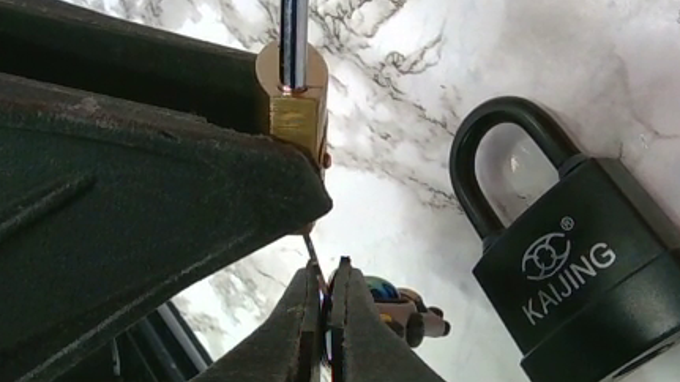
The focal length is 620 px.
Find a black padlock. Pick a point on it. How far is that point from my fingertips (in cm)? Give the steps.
Where the fingertips would meet: pixel (332, 284), depth ≈ 14.9 cm
Black padlock: pixel (594, 278), depth ≈ 15.5 cm
Forward = object depth - fingertip depth = 15.5 - 14.9 = 0.6 cm
Right of the fingertips ≈ 6.5 cm
Down from the fingertips ≈ 0.0 cm
Total distance = √(forward² + right² + down²) = √(0.6² + 6.5² + 0.0²) = 6.5 cm
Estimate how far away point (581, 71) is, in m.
0.18
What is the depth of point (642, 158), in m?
0.17
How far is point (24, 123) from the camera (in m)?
0.09
